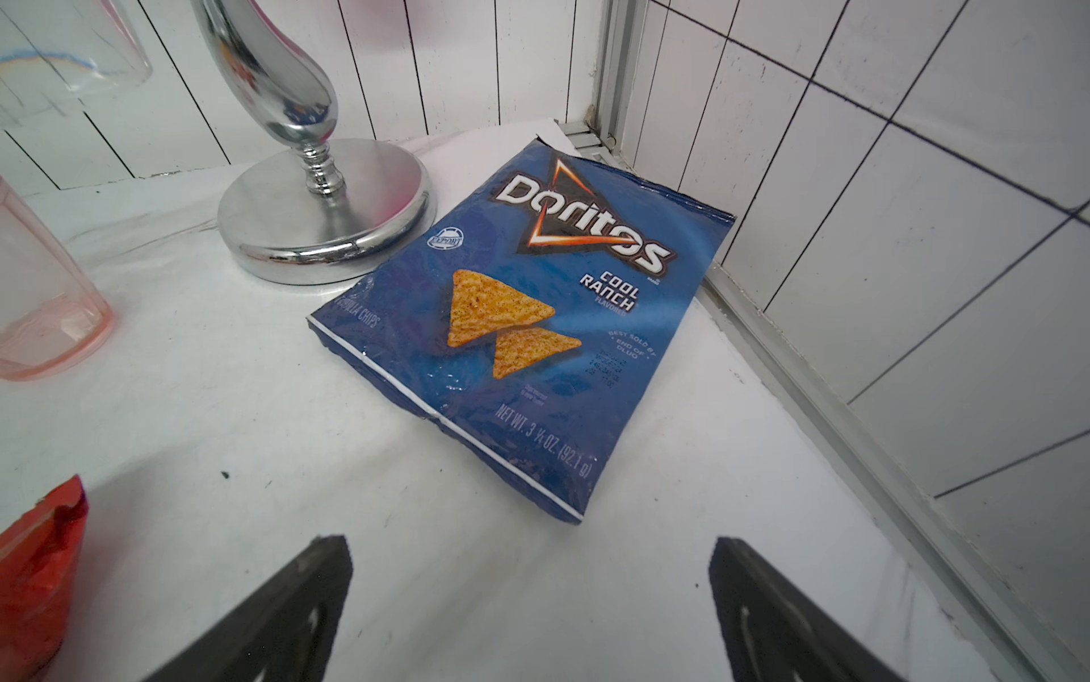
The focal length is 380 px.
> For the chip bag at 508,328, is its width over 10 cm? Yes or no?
yes
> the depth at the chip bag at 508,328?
around 8.3 in
